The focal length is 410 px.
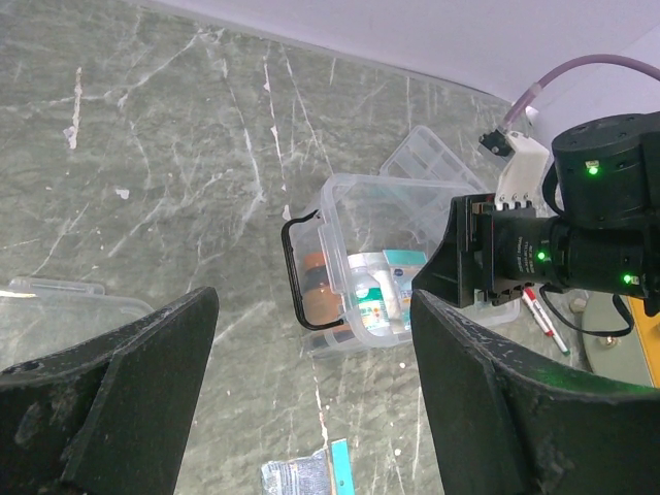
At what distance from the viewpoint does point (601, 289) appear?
29.3 cm

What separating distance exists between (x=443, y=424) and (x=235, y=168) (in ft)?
1.38

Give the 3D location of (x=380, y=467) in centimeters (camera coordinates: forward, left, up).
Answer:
(42.3, -5.4, -22.9)

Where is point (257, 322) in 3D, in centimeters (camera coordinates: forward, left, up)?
(42.1, 7.5, -7.5)

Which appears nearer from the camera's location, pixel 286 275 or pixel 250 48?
pixel 286 275

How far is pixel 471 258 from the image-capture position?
36.1 cm

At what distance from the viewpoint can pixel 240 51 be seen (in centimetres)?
55.2

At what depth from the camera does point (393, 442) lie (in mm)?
440

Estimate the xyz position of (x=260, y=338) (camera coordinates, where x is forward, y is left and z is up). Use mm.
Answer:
(416, 71, -91)

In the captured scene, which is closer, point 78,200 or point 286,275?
point 78,200

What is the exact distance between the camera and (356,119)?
0.61 meters

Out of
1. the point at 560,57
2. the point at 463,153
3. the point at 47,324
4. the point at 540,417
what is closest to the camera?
the point at 540,417

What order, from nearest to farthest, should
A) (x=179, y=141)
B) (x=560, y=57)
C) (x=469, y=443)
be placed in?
(x=469, y=443) < (x=179, y=141) < (x=560, y=57)

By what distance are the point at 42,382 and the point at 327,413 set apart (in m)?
0.39

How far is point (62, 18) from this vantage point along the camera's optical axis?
1.471 feet

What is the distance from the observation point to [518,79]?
2.654 feet

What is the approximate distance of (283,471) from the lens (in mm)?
378

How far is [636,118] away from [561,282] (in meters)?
0.12

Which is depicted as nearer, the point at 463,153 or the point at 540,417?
the point at 540,417

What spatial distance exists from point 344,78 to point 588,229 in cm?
45.4

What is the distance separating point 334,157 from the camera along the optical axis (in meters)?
0.56

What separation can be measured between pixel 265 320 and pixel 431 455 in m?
0.24

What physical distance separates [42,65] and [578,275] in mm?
544
